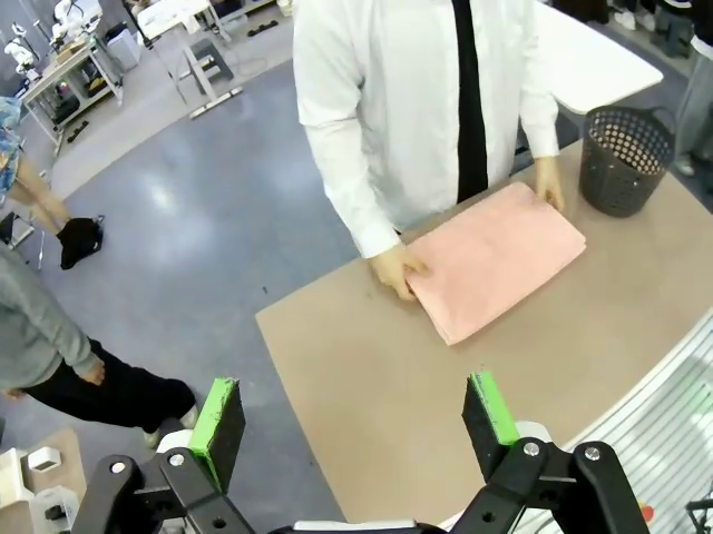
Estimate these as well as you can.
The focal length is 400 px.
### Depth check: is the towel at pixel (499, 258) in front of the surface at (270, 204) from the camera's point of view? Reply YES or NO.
YES

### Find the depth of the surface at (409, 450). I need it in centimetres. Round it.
71 centimetres

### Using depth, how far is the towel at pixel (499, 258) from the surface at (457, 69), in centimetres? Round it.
41 centimetres

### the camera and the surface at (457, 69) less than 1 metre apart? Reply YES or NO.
YES

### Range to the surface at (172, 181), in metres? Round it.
2.62 metres

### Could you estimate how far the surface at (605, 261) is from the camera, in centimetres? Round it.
81 centimetres

